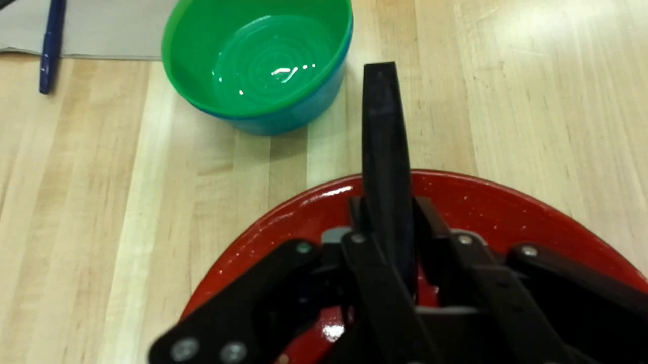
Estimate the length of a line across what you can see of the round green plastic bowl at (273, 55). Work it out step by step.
Real size ≈ 11.0 cm
Edge pixels: (164, 67), (342, 67)
Size in the image = 342 - 164 = 178 px
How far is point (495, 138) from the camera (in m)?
0.23
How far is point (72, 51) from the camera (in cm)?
32.4
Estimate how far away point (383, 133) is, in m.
0.17
